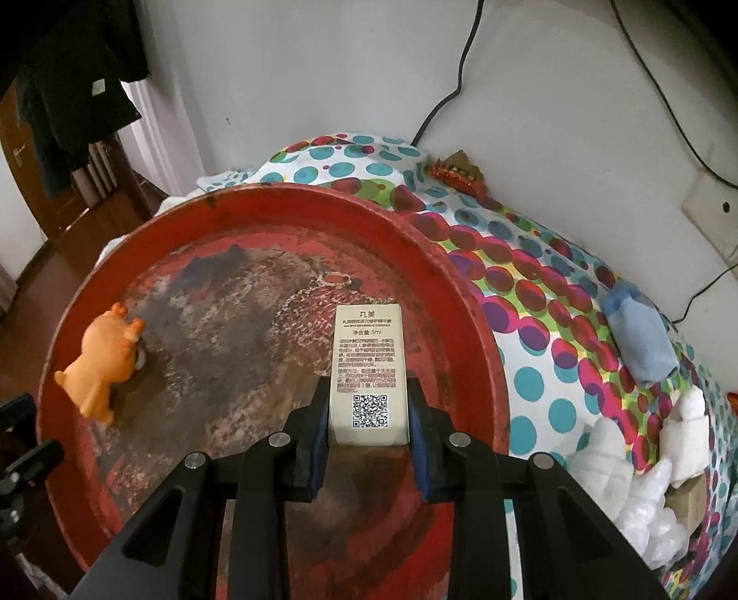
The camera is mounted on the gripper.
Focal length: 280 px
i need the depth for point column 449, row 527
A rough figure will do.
10 centimetres or so.
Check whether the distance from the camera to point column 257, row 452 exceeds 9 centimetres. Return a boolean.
False
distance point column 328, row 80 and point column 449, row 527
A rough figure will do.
45 centimetres
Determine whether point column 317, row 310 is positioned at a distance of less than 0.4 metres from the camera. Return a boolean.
True
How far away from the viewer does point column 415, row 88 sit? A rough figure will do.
Maybe 23 centimetres.
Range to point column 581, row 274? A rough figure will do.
The depth is 22 centimetres.
